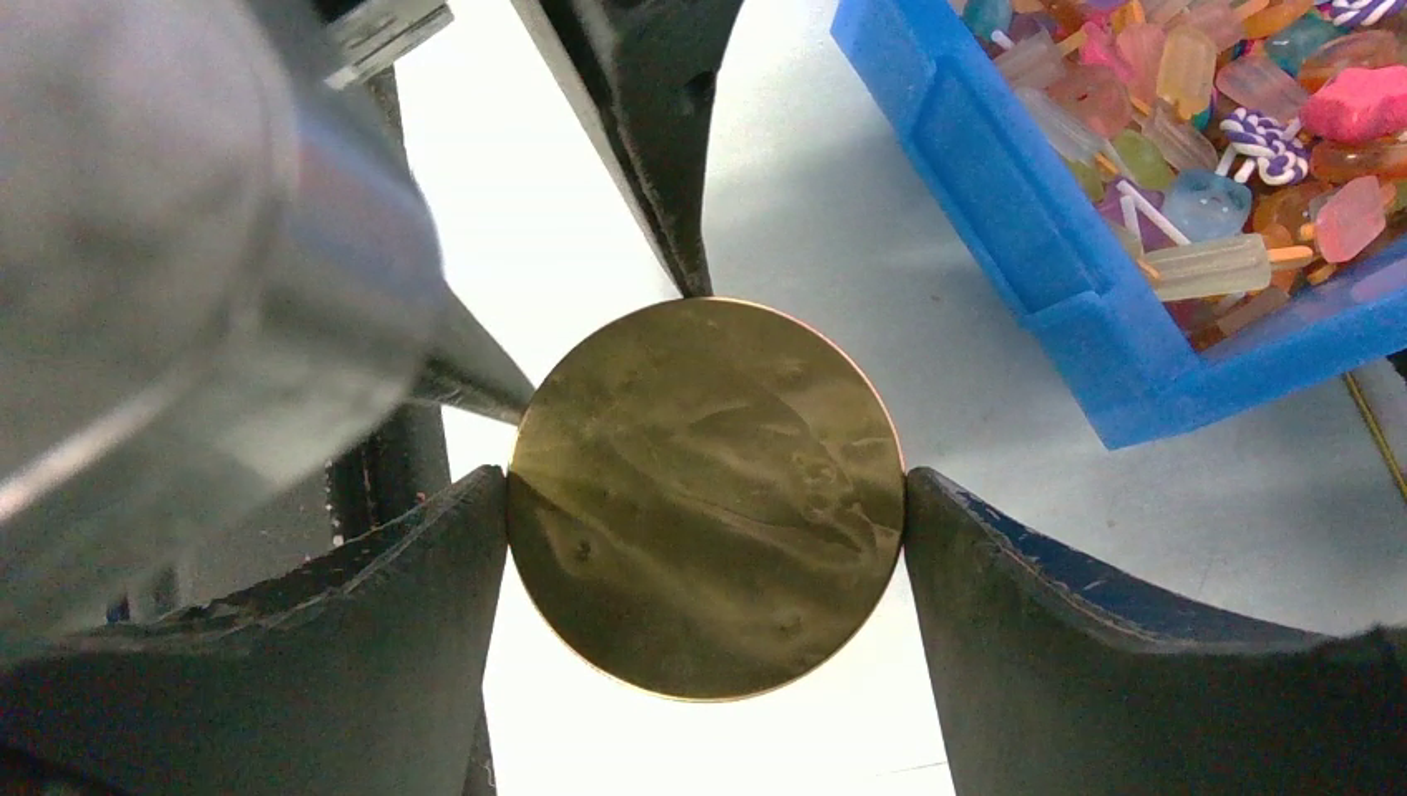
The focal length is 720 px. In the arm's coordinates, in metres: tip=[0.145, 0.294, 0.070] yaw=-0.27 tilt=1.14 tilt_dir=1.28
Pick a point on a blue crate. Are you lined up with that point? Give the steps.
Blue crate: pixel (1155, 388)
Where the gripper would land if lowered vertically: (705, 484)
Offset right in the image ≈ 0.108 m
Offset up in the image ≈ 0.025 m
Image right, in the arm's axes = (cos(yaw), sin(yaw)) = (cos(-0.27), sin(-0.27)) = (0.964, -0.267)
Image up, in the arm's axes = (-sin(yaw), cos(yaw)) = (0.267, 0.964)
Move = offset right * image right + offset up * image up = 0.108 * (0.964, -0.267) + 0.025 * (0.267, 0.964) = (0.111, -0.005) m
Target = tip + move = (0.145, 0.294) + (0.111, -0.005) = (0.256, 0.289) m
Distance to move = sqrt(0.111^2 + (-0.005)^2) = 0.111 m
Lined up (within 0.02 m)? 0.111 >= 0.02, so no
